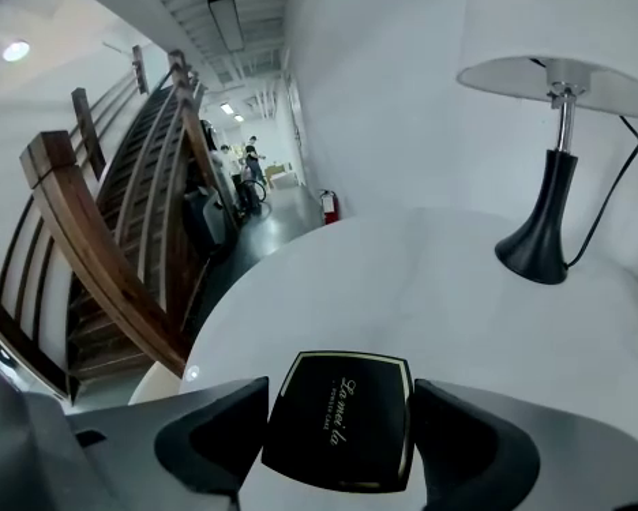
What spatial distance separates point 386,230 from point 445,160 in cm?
38.8

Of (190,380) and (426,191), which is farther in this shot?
(426,191)

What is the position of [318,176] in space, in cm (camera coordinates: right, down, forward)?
(-1.5, -95.7, 243.9)

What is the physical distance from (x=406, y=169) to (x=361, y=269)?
62.6 cm

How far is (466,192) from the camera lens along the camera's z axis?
451 millimetres

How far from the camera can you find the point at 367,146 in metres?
0.969

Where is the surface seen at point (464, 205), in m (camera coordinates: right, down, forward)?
(0.382, -0.144, 0.470)

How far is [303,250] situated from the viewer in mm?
315

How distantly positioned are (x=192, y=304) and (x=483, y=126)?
71.70 inches

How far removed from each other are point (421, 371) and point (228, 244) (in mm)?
2346

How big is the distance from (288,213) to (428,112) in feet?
8.500

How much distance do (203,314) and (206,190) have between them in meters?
1.289

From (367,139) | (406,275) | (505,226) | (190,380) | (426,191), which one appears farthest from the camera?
(367,139)

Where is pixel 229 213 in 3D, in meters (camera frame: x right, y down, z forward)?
(-1.153, -0.559, 2.578)

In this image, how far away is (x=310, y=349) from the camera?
0.547 ft

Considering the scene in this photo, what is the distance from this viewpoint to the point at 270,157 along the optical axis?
4.347m

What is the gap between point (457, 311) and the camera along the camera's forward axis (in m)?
0.161

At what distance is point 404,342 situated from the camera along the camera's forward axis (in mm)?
150

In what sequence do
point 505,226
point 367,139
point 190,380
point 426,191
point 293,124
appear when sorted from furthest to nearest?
point 293,124, point 367,139, point 426,191, point 505,226, point 190,380

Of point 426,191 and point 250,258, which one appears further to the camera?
point 250,258

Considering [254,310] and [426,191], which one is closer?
[254,310]

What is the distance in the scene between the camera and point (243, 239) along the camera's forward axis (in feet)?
8.251

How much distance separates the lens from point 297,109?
2.513 meters
